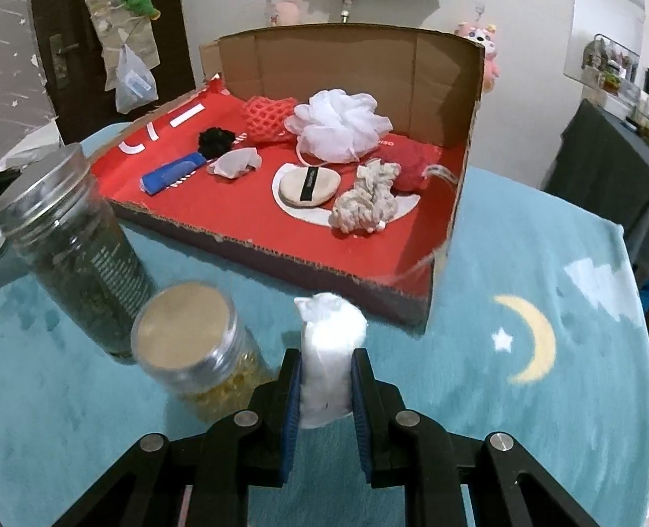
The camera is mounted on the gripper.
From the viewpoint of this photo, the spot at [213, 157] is 0.330m away.
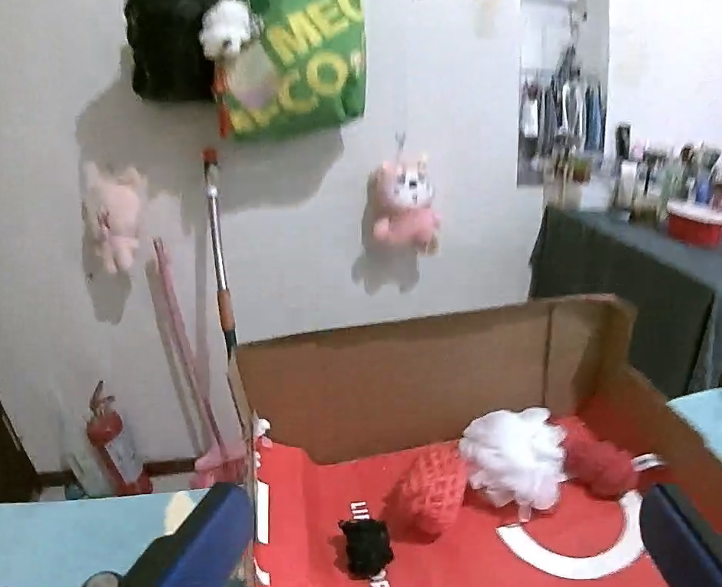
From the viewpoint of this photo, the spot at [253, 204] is 1.186m away.
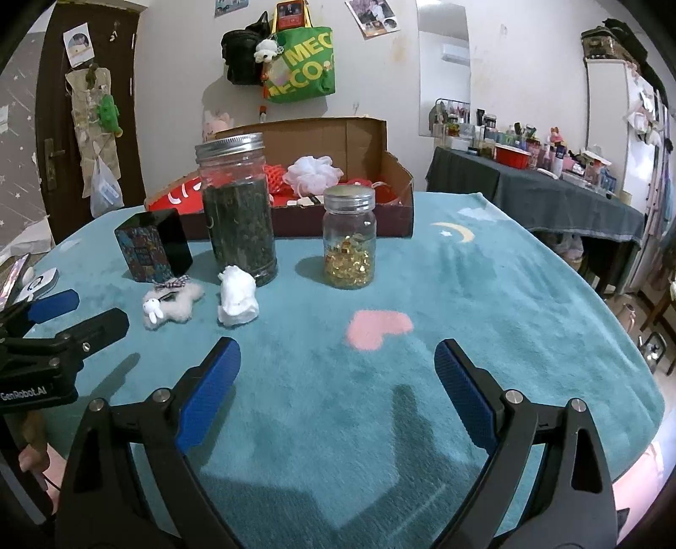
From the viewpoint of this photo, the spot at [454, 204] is 0.429m away.
